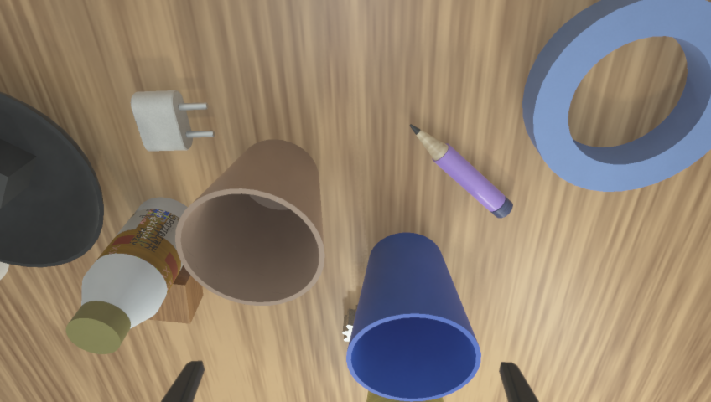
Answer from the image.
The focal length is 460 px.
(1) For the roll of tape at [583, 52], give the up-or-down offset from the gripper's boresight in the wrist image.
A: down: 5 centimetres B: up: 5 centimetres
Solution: B
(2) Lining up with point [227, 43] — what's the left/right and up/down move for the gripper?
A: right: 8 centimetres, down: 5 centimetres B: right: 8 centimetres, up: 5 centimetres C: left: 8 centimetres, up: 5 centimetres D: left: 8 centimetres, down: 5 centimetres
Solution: C
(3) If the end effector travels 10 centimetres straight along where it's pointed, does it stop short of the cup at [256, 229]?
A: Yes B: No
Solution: A
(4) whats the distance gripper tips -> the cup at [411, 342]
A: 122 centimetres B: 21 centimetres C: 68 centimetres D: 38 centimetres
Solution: B
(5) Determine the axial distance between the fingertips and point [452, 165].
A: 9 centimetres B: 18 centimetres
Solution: B
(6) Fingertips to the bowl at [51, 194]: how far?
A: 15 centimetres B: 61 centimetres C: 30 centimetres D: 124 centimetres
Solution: C
